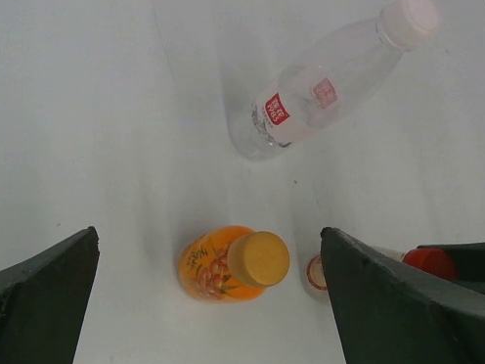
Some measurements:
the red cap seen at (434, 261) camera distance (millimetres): 293
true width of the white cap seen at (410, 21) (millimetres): 35
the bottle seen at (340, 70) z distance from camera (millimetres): 282
